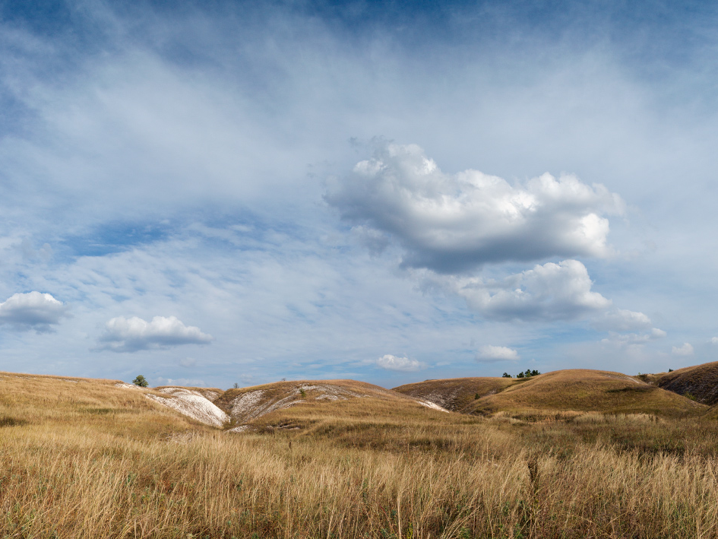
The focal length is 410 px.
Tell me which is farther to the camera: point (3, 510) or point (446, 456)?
point (446, 456)

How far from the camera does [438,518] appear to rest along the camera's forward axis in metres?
5.30

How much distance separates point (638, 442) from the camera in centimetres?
1492

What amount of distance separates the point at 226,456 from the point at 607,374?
84.9 meters

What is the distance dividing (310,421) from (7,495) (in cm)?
2732

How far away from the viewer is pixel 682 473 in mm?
7286

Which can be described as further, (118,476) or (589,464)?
(589,464)

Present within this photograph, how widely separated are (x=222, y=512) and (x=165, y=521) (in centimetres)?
76

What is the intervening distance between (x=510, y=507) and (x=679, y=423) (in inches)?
929

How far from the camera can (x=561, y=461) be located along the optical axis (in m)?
10.1

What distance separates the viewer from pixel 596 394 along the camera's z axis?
57.2 meters

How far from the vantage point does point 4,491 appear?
670 cm

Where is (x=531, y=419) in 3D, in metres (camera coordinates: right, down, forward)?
(16.58, 14.44, 38.03)

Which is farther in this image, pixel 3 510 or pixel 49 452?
pixel 49 452

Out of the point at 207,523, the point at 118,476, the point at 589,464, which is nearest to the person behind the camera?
the point at 207,523

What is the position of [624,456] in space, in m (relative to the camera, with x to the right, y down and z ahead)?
(7.29, 5.15, 10.73)

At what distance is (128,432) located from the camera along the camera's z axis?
20119mm

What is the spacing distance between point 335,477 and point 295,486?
1295 millimetres

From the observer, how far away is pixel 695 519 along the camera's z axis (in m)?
5.03

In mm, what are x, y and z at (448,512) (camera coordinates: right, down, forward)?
(1292, 3474, 5731)

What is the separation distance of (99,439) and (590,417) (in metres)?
34.2

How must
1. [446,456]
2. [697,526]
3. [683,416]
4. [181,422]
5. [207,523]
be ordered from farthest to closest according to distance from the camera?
[683,416] → [181,422] → [446,456] → [207,523] → [697,526]

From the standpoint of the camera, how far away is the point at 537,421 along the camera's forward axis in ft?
115
